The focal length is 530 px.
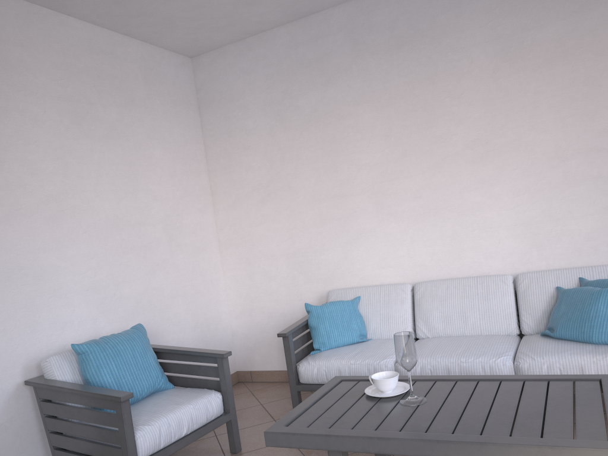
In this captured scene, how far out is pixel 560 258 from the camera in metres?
3.43

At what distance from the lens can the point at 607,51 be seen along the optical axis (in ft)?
10.6

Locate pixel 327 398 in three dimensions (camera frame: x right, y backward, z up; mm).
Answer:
(106, -2386, -773)

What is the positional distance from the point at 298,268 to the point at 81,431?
209cm

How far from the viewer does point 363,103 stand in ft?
13.0

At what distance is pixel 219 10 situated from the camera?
3.81 m

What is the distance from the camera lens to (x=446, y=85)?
3685mm

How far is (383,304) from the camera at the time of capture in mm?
3731

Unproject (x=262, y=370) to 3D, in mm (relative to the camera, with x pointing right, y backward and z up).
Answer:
(-355, -4534, -1230)

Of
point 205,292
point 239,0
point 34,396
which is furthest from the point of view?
point 205,292

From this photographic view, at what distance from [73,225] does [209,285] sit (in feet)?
4.59

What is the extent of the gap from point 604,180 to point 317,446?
8.24ft

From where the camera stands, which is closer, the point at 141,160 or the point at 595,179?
the point at 595,179

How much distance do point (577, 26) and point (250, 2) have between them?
2167 millimetres

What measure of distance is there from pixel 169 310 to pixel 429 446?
2.66 metres

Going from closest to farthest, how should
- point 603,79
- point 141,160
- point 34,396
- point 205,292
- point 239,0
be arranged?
point 34,396 < point 603,79 < point 239,0 < point 141,160 < point 205,292

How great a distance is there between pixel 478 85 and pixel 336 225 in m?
1.43

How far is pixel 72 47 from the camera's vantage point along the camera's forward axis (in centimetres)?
353

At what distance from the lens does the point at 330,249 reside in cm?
417

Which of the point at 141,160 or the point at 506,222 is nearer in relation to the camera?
the point at 506,222

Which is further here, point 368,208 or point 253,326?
point 253,326

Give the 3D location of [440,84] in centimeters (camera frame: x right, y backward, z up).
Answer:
(96, -371, 101)

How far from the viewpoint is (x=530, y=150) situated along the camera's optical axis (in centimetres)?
347
